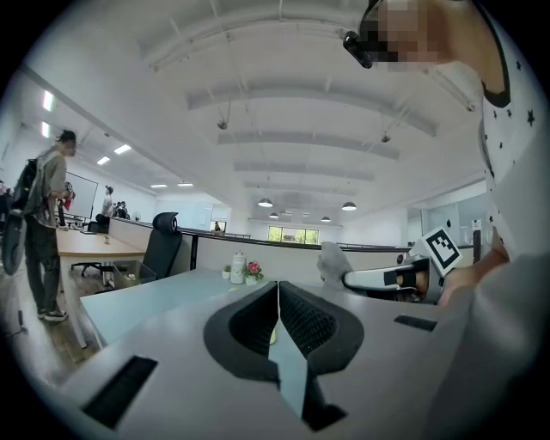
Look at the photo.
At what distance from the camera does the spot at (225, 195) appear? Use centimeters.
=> 439.6 cm
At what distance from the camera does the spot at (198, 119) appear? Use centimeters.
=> 230.4 cm
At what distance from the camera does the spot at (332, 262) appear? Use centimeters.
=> 18.4 cm
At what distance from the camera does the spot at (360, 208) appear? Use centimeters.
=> 510.1 cm
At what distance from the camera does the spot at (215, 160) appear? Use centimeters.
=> 345.1 cm
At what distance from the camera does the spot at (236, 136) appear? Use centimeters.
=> 318.7 cm
